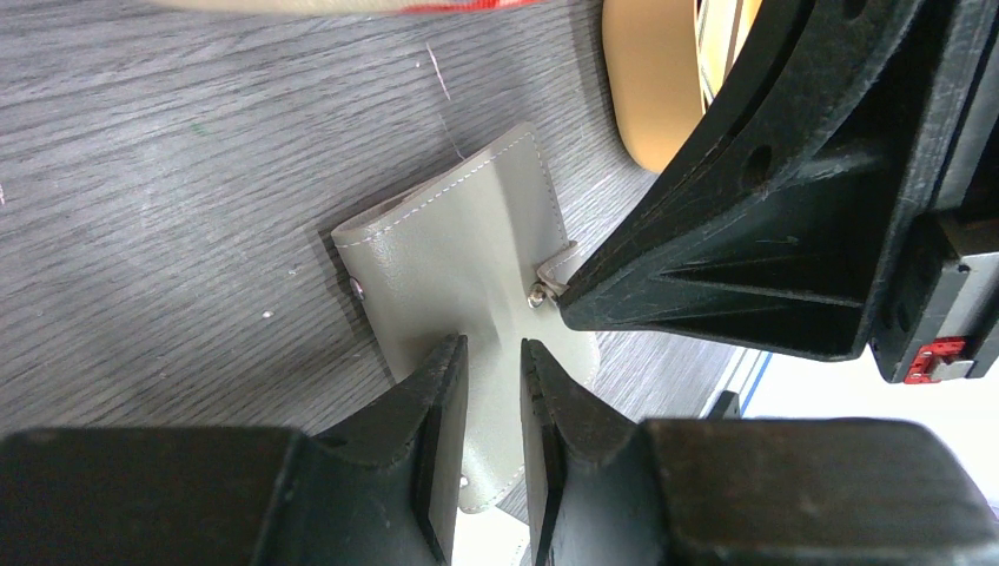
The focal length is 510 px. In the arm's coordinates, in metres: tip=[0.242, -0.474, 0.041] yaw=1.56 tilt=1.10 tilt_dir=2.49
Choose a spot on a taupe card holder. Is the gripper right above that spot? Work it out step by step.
Taupe card holder: at (449, 252)
Where the gripper would land: (475, 344)
Offset right in the image ≈ -0.012 m
Offset up in the image ≈ 0.028 m
Image right, in the arm's axes = (cos(yaw), sin(yaw)) = (cos(1.56), sin(1.56)) = (0.011, 1.000)
Image up, in the arm's axes = (-sin(yaw), cos(yaw)) = (-1.000, 0.011)
Move = offset right × image right + offset up × image up = -0.012 × (0.011, 1.000) + 0.028 × (-1.000, 0.011) = (-0.028, -0.012) m
Goal = tip + move = (0.242, -0.474) + (-0.028, -0.012) = (0.214, -0.486) m
Length of the move = √((-0.028)² + (-0.012)²) = 0.030 m
Lined up (within 0.02 m)? 0.030 ≥ 0.02, so no
